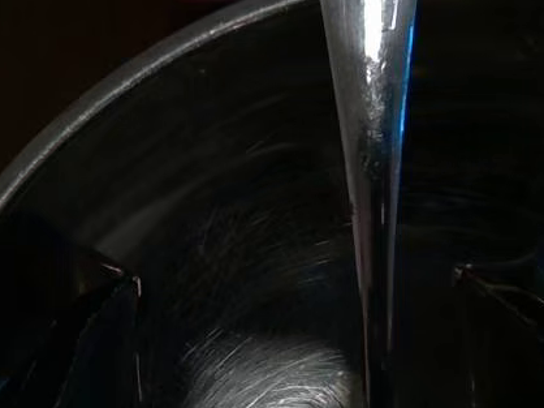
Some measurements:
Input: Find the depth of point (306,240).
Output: 136 mm
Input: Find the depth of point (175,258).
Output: 142 mm
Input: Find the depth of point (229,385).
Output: 147 mm
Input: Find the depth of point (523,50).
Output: 101 mm
